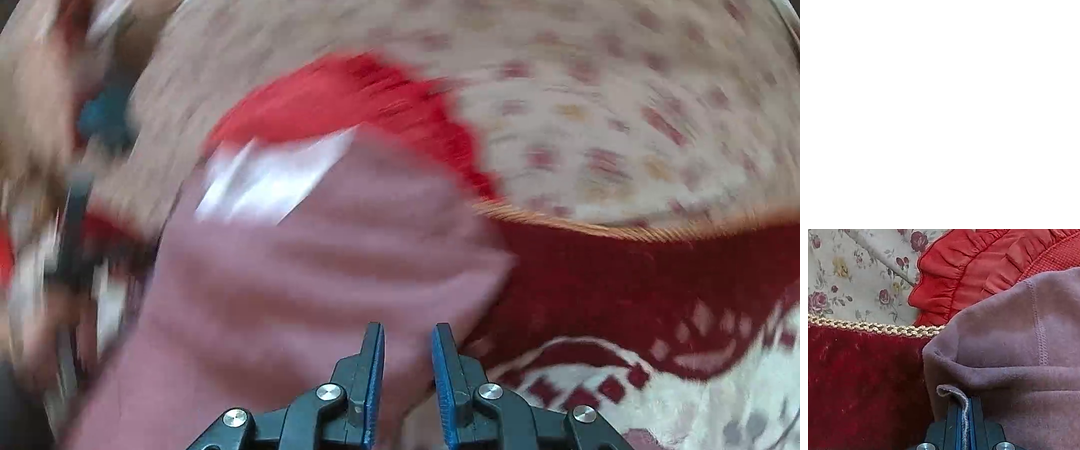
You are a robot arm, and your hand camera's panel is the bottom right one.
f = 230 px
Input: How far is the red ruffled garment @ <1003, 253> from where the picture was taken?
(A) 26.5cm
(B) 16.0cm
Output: (B) 16.0cm
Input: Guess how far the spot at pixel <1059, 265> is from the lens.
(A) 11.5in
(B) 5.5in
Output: (B) 5.5in
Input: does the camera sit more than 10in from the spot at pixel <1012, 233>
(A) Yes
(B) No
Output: (B) No
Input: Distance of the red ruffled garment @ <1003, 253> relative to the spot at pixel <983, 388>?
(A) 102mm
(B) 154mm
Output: (A) 102mm
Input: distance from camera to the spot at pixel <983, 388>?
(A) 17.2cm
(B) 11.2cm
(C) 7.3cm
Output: (B) 11.2cm
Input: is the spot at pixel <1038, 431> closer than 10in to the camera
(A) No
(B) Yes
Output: (B) Yes
